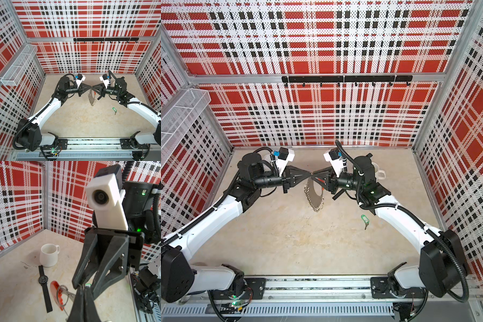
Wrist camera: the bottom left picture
I'd like to know the distance between the white ceramic mug at (48, 257) and the black wristwatch at (44, 280). Answer in m. Roughly 0.103 meters.
Is the breadth of the white ceramic mug at (48, 257) smaller than 0.21 meters? Write 1 for yes and 0 for no. 1
distance camera the white ceramic mug at (48, 257)
Answer in m. That's 0.451 meters.
